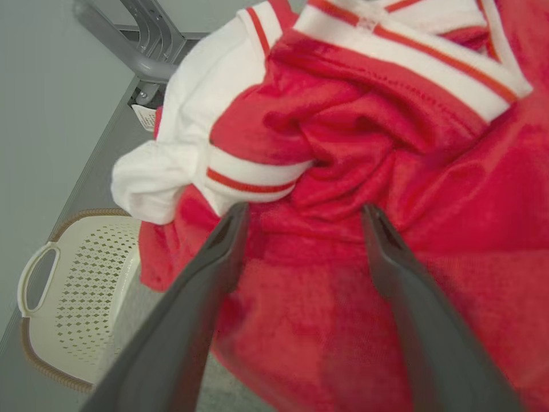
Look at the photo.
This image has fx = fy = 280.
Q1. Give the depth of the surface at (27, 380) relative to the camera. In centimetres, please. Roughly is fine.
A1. 57 centimetres, roughly.

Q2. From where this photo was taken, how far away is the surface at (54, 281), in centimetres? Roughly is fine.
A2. Its depth is about 49 centimetres.

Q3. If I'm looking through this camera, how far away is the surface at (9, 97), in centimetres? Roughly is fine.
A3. It's about 46 centimetres away.

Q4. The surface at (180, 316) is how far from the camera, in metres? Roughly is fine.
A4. It's about 0.07 metres away.

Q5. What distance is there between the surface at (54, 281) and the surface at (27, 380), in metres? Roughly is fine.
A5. approx 0.26 metres

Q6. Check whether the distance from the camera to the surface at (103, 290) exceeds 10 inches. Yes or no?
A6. yes

